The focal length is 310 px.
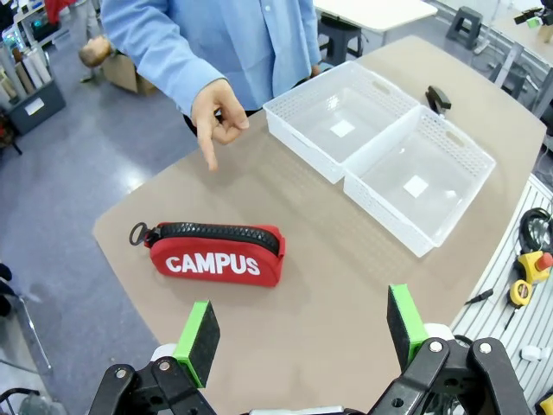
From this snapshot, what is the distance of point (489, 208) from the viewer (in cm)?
58.3

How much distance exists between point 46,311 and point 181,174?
141.0 cm

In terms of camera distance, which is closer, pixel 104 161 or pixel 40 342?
pixel 40 342

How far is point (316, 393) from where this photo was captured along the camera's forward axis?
414 millimetres

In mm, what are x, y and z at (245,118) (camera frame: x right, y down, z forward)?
(-54, -155, 502)

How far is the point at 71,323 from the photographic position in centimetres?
129.5

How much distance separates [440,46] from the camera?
2.552 m

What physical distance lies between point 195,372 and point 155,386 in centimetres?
2.0

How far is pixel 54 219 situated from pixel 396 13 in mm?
2154

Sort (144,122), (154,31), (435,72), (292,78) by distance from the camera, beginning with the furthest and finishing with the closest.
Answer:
(144,122), (435,72), (292,78), (154,31)

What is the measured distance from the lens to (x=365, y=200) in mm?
548

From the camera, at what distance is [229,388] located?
1.367 ft

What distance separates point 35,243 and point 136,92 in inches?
53.15

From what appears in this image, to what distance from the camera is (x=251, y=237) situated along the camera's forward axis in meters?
0.431

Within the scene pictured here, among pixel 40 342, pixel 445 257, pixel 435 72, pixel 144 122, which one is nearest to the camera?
pixel 445 257

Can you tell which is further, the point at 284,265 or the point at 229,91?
the point at 284,265

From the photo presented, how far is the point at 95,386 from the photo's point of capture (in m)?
1.140

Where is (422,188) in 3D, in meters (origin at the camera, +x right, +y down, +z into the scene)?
(0.298, -0.049, 0.602)

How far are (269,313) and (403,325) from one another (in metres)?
0.401

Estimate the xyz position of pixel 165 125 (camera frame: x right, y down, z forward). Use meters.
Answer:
(-0.766, -0.588, 1.980)

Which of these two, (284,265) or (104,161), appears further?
(104,161)

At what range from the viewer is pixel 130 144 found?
1.901 m

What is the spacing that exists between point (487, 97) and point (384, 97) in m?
0.430
